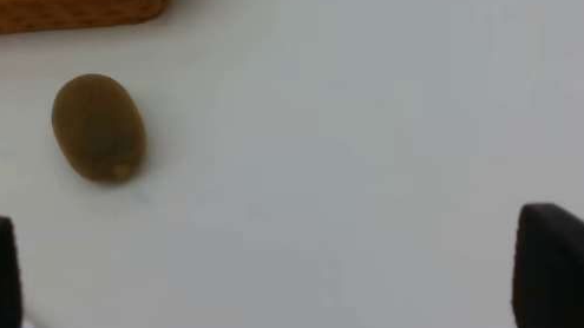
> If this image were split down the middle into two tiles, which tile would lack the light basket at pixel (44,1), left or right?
right
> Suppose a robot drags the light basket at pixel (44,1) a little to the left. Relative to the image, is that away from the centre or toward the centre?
away from the centre
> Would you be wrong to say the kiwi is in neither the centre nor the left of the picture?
yes
